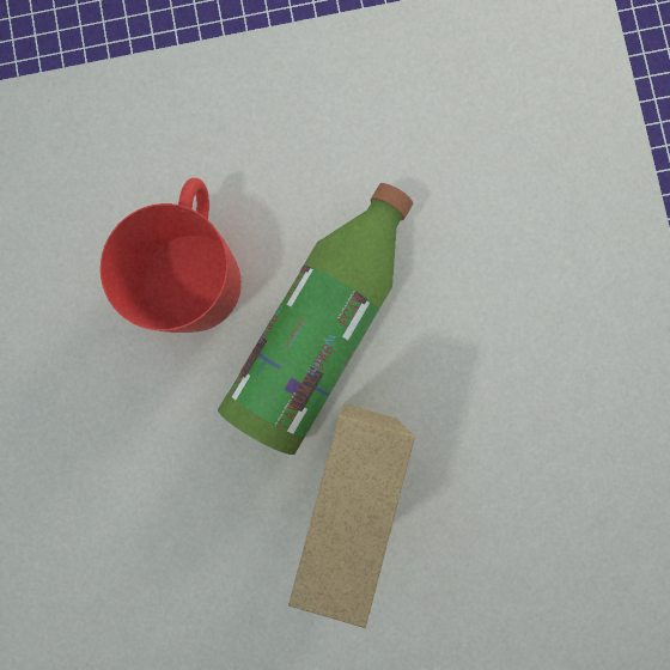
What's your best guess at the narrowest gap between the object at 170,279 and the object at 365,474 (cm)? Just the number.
11.2
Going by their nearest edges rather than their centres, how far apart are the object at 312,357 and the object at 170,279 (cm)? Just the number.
3.4
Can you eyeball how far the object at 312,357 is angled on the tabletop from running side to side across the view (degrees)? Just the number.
60
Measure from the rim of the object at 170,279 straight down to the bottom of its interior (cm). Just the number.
6.7
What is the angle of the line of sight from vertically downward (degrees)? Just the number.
5
